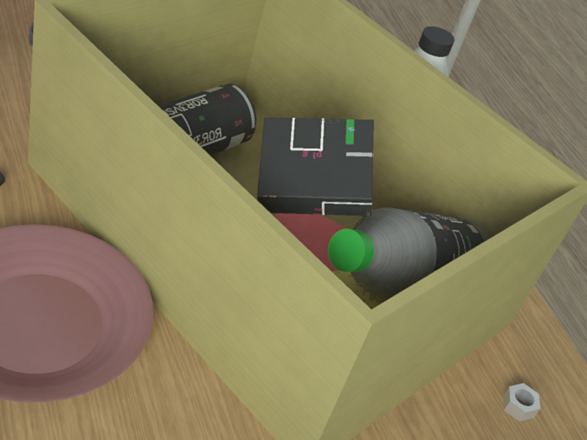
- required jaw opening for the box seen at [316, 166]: 8.3 centimeters
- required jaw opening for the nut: 2.9 centimeters
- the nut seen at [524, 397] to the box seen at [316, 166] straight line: 26.9 centimeters
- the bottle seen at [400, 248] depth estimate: 64.3 centimeters
